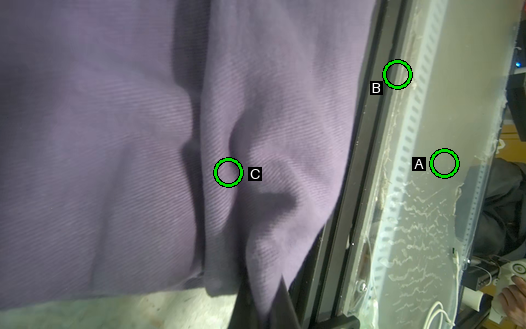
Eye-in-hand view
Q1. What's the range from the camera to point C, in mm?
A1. 84 millimeters

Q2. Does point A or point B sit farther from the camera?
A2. point A

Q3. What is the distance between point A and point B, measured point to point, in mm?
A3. 178 millimeters

